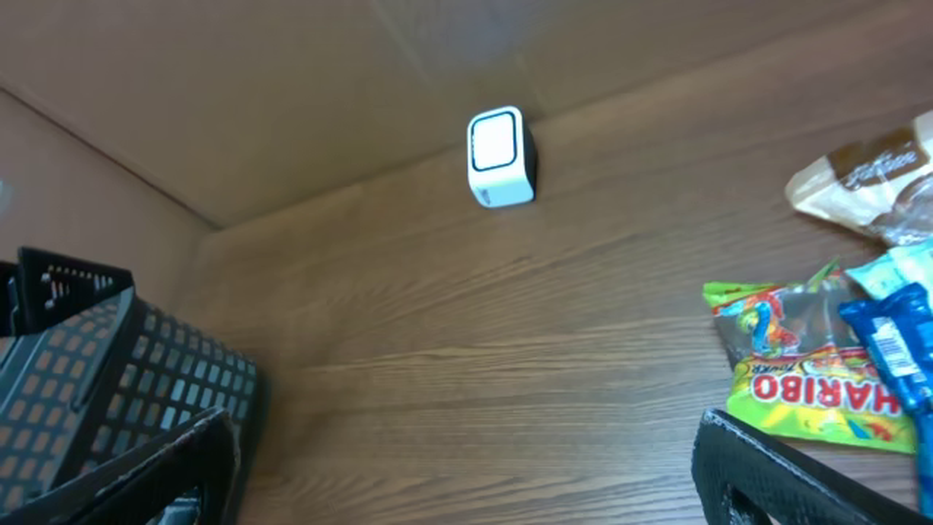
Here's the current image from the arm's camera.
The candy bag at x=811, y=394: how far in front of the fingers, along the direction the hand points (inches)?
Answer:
9.8 inches
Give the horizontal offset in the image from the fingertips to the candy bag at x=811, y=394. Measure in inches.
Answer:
11.8 inches right
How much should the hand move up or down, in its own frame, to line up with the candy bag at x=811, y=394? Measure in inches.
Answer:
8.0 inches down
